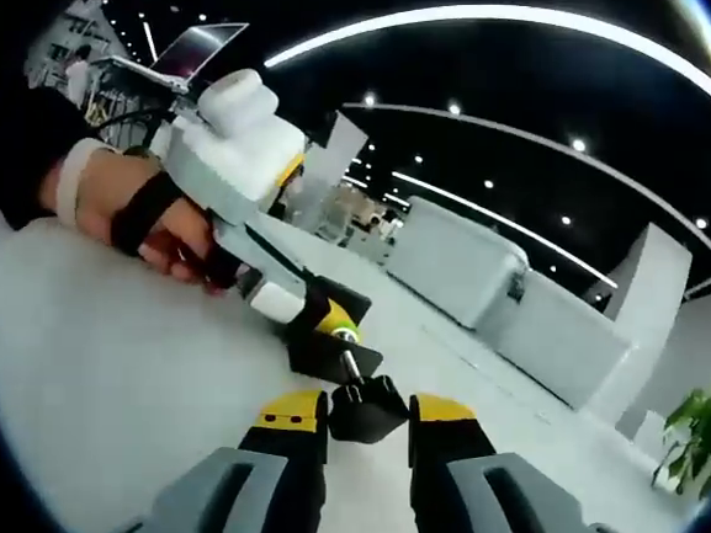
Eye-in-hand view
**Question:** I want to know how far the point at 206,187 is from the camera. Round it.
**Answer:** It's 12 cm away.

**Question:** Tell me the distance from the camera to the point at 272,243. Round it.
**Answer:** About 19 cm.

**Question:** Tell me the distance from the camera to the point at 573,367. Round it.
**Answer:** I'd estimate 45 cm.

